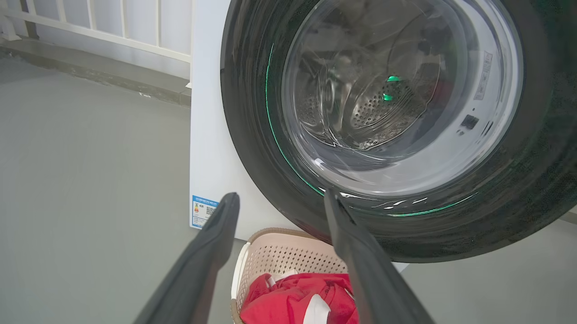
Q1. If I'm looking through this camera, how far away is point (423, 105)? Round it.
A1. about 37 centimetres

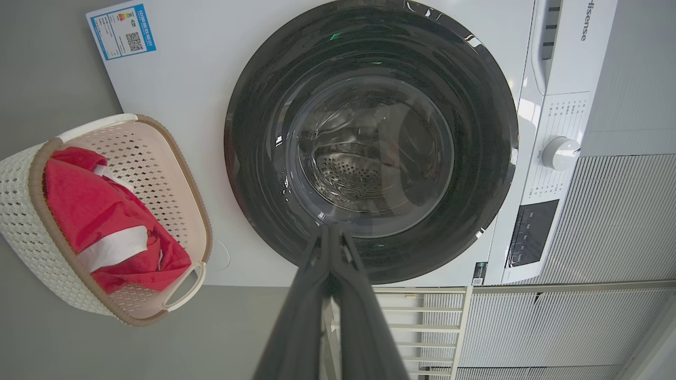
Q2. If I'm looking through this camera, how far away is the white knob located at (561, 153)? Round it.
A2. about 38 centimetres

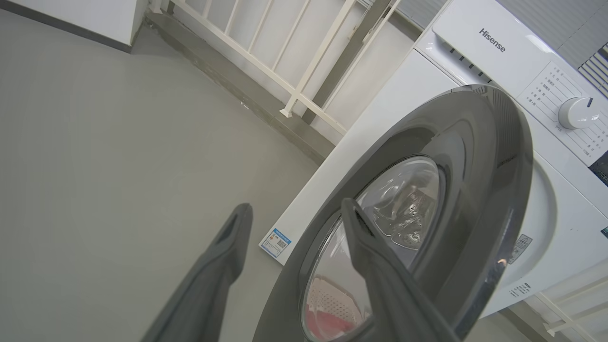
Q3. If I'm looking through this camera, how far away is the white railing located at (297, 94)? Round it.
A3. about 122 centimetres

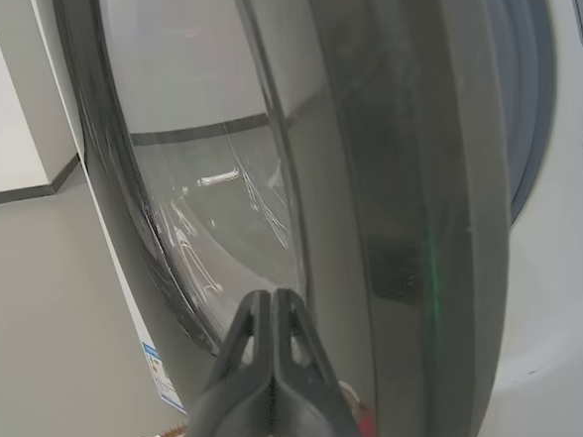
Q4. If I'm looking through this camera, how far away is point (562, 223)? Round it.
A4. about 25 centimetres

